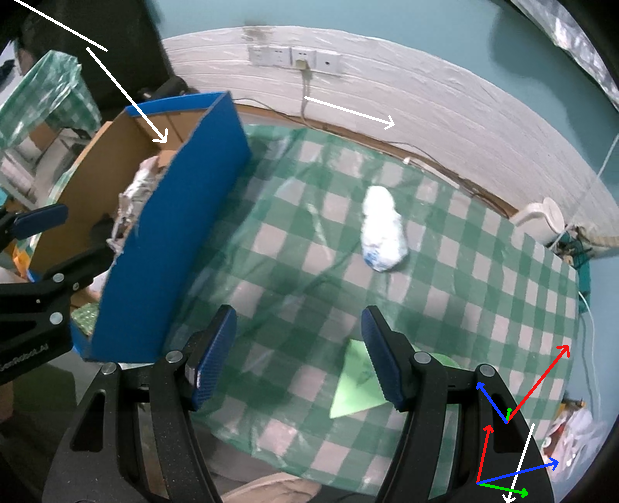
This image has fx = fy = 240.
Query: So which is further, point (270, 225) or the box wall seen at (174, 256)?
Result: point (270, 225)
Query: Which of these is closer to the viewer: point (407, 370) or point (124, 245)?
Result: point (407, 370)
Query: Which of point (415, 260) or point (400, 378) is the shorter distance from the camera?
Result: point (400, 378)
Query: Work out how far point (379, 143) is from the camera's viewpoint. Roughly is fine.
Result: 76 centimeters
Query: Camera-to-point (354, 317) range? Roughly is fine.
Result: 24 centimeters
